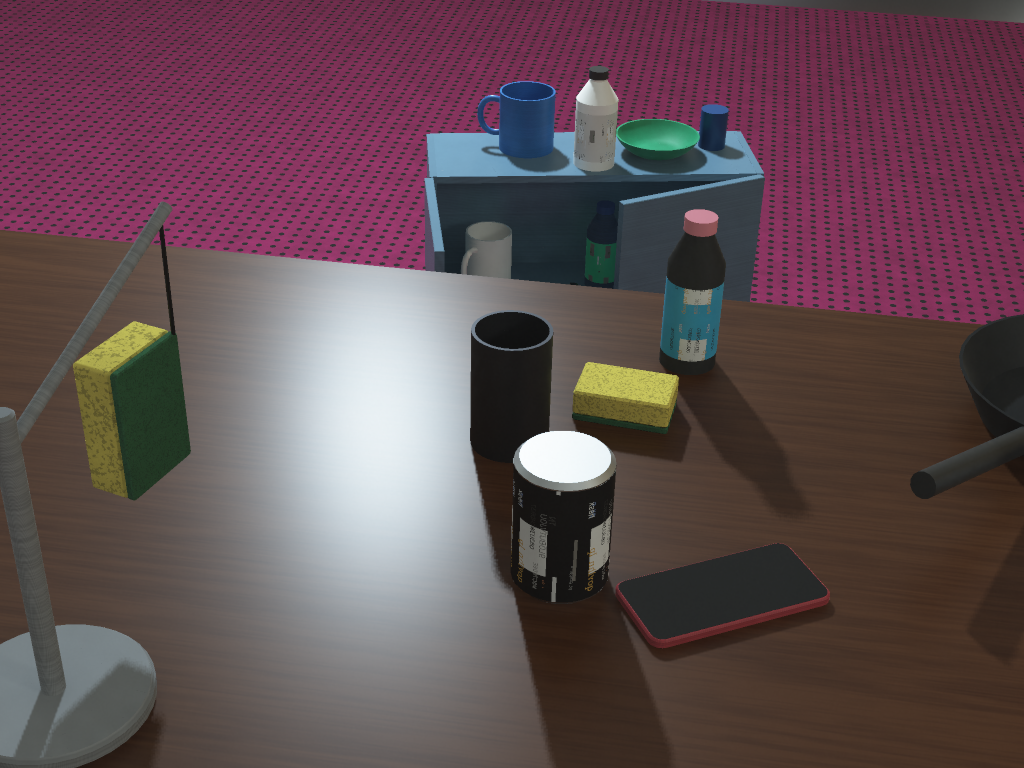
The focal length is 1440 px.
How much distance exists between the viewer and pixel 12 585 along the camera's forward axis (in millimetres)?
1071

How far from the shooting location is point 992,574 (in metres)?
1.11

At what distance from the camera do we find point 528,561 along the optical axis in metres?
1.05

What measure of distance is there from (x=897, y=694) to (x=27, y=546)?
585 millimetres

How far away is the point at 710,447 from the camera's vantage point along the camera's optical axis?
1.25 meters

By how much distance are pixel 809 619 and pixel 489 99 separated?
1.42 metres

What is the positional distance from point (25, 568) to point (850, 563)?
0.60 meters

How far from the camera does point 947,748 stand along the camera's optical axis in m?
0.95

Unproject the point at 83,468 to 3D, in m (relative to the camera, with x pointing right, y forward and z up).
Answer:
(-0.356, 1.200, -0.070)

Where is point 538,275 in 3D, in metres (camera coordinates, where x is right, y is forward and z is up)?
(0.046, 2.481, 0.186)

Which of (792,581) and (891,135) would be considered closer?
(792,581)

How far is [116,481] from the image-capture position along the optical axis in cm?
99.7

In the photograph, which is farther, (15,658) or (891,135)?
(891,135)

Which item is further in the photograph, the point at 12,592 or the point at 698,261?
the point at 698,261

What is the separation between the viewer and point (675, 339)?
1335mm

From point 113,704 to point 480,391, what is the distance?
1.307 feet

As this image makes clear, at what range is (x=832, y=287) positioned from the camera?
11.581 ft
